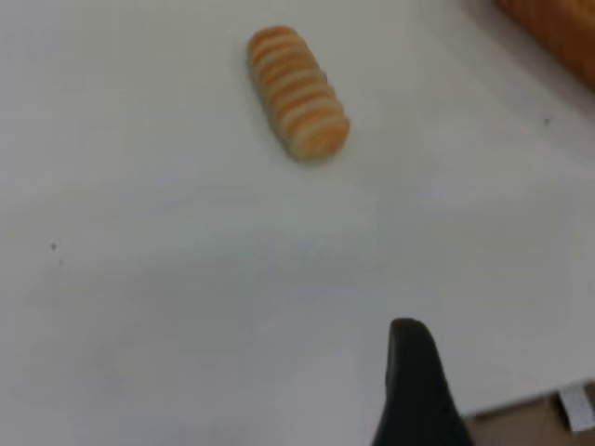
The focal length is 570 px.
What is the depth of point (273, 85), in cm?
52.5
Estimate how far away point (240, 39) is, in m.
0.591
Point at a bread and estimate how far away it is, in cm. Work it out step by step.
Position in the image: (304, 111)
Edges: (266, 109), (325, 76)
Span in the image = √((325 - 266)² + (109 - 76)²) = 68 px
Actual span ≈ 6.3 cm
Depth = focal length · actual span / span in the image = 570 · 6.3 / 68 = 52.8 cm
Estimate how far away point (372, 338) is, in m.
0.453
